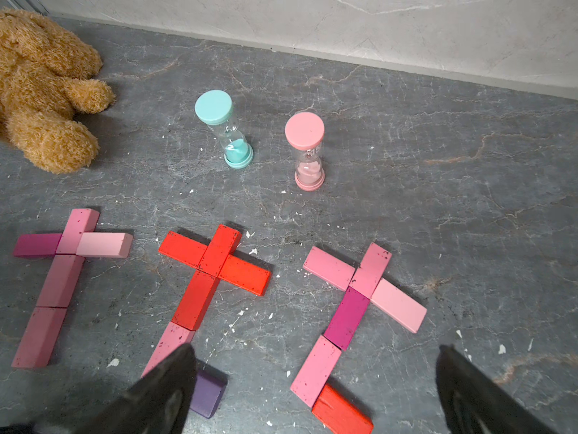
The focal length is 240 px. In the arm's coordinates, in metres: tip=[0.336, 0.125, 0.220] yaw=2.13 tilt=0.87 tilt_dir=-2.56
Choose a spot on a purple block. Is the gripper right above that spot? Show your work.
Purple block: at (206, 391)
Spot straight below the gripper: (324, 339)
Gap right in the picture ≈ -0.125 m
Gap up in the picture ≈ -0.048 m
Picture right, in the arm's axes = (cos(yaw), sin(yaw)) = (cos(2.13), sin(2.13)) = (-0.531, 0.848)
Picture up, in the arm's axes = (-sin(yaw), cos(yaw)) = (-0.848, -0.531)
Move = gap right · picture right + gap up · picture up = -0.125 · (-0.531, 0.848) + (-0.048) · (-0.848, -0.531) = (0.107, -0.081) m
New position = tip + move = (0.336, 0.125) + (0.107, -0.081) = (0.443, 0.044) m
Length of the move = √(0.107² + (-0.081)²) = 0.134 m
Lined up (within 0.02 m)? 0.134 ≥ 0.02, so no
